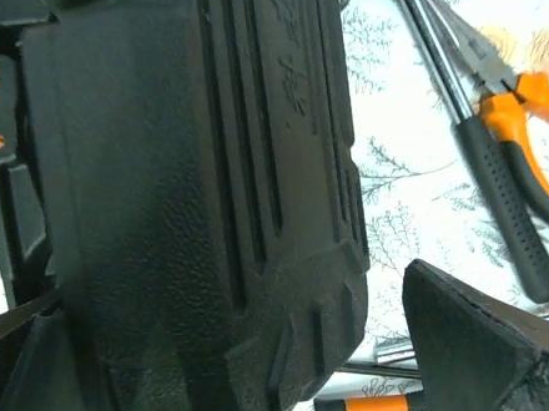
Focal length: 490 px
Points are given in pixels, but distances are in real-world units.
Q: How far do you reckon the spot at pixel column 21, row 382 is from the spot at pixel column 427, row 40?
A: 10.0 in
Q: am i right that the spot at pixel column 389, row 394 is further from camera than the spot at pixel column 21, row 382
Reply YES or NO.
A: YES
Q: Estimate how far from the lens the spot at pixel column 416, row 6 is.
A: 10.4 in
Q: In the actual world, the spot at pixel column 468, row 176 is how far from the spot at pixel column 416, row 6?
A: 3.8 in
